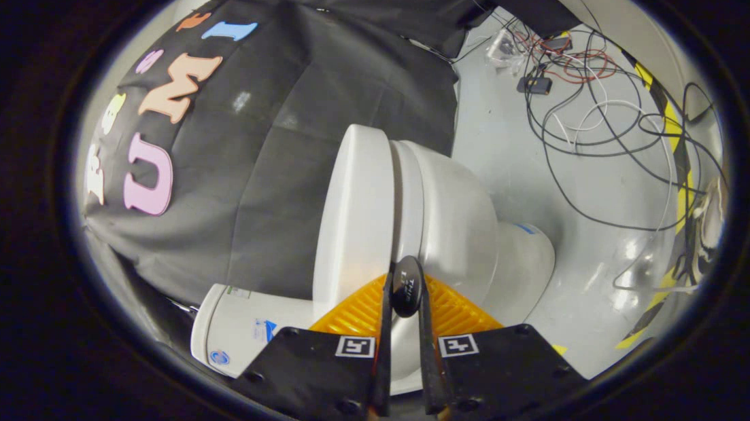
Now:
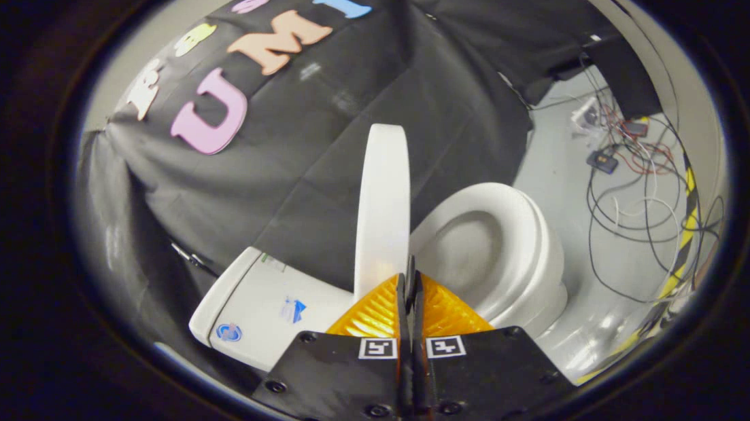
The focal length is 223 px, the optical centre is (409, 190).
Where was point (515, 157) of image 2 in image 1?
[448, 112]
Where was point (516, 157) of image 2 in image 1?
[449, 112]
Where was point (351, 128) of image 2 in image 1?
[268, 142]
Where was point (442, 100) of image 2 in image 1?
[347, 83]
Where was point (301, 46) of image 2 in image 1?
[198, 84]
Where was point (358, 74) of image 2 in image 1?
[256, 89]
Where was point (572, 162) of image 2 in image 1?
[504, 96]
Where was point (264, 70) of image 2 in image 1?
[172, 119]
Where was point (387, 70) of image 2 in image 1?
[283, 75]
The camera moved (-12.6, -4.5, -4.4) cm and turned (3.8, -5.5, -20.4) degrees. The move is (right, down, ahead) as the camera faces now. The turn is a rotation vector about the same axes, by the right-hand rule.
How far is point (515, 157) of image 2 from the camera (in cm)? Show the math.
Same point in image 1: (448, 112)
Lens distortion: too large to triangulate
Depth ≈ 94.0 cm
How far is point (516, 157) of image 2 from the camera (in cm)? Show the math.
Same point in image 1: (449, 112)
Lens distortion: too large to triangulate
Depth ≈ 94.1 cm
